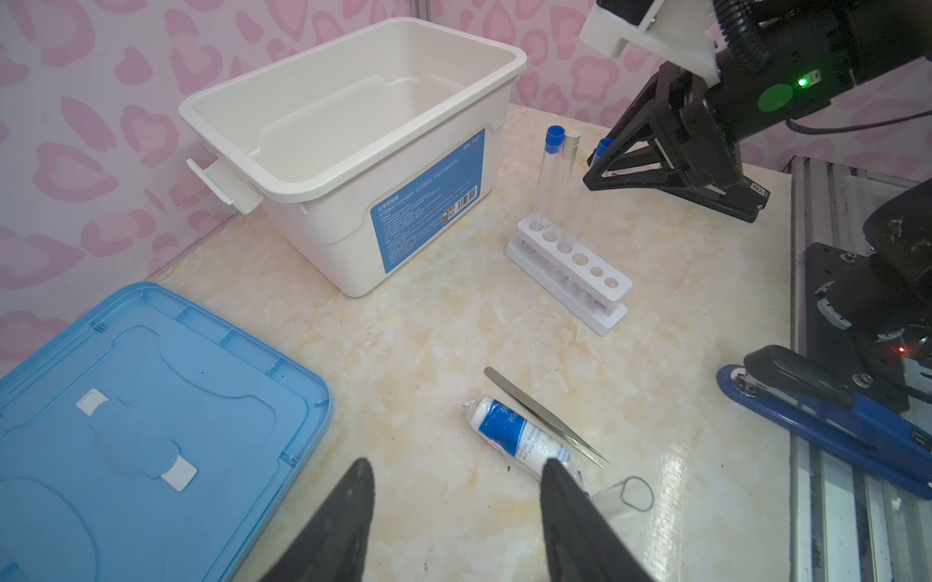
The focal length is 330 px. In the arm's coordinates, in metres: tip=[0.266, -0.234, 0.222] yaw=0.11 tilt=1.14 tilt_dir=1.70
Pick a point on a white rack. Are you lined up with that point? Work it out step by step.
White rack: at (595, 282)
Spot straight below the gripper: (462, 535)
Gap right in the picture ≈ 0.147 m
Gap up in the picture ≈ 0.197 m
Picture right, in the arm's axes = (cos(yaw), sin(yaw)) = (cos(0.11), sin(0.11)) = (0.994, 0.110)
Picture up, in the arm's axes = (-sin(yaw), cos(yaw)) = (-0.110, 0.994)
Move = gap right × picture right + gap up × picture up = 0.147 × (0.994, 0.110) + 0.197 × (-0.110, 0.994) = (0.124, 0.212) m
New position = tip + move = (0.266, -0.234) + (0.124, 0.212) = (0.390, -0.022) m
Length of the move = √(0.124² + 0.212²) = 0.246 m
Lined up (within 0.02 m)? 0.246 ≥ 0.02, so no
